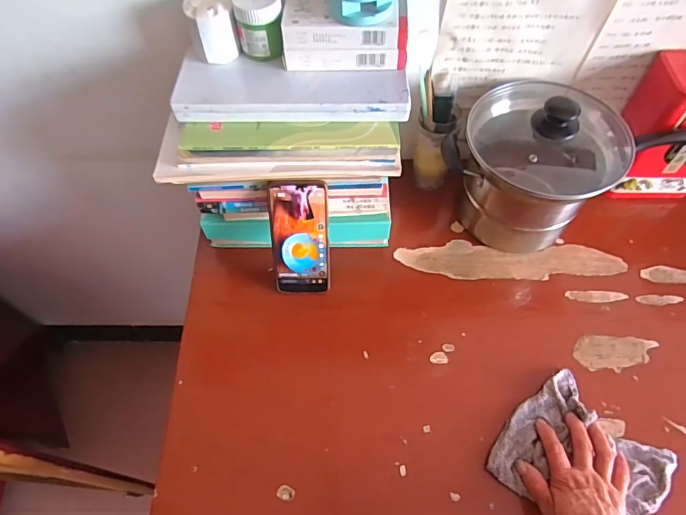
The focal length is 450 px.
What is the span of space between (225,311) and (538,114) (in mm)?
499

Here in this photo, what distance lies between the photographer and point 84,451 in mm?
1113

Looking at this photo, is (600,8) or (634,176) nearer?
(600,8)

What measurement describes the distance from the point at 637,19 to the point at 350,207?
43.6 centimetres

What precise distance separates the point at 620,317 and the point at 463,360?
0.242m

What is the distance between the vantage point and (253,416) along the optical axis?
561 mm

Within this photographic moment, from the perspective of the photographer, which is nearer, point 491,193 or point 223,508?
point 223,508

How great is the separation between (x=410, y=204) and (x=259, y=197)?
0.362 metres

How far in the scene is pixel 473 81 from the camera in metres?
0.683

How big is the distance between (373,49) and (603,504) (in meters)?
0.575

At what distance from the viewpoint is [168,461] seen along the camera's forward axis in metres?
0.520

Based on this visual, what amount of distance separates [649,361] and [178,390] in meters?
0.636

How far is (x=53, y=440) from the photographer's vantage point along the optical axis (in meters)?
1.093

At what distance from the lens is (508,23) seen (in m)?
0.611

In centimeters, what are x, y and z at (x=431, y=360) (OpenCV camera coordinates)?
(12.1, 14.3, 59.5)

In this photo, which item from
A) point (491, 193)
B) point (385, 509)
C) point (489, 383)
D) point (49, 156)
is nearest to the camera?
point (385, 509)

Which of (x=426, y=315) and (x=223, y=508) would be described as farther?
(x=426, y=315)

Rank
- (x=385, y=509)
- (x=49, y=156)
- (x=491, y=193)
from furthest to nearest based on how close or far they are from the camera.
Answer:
(x=49, y=156)
(x=491, y=193)
(x=385, y=509)

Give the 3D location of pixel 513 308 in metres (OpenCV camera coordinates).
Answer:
(0.247, 0.077, 0.638)

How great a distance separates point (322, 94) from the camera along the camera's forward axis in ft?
1.818

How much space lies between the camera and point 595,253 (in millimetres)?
690

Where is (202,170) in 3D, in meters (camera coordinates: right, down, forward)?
(-0.167, -0.100, 0.543)

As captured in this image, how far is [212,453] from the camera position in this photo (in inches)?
20.85
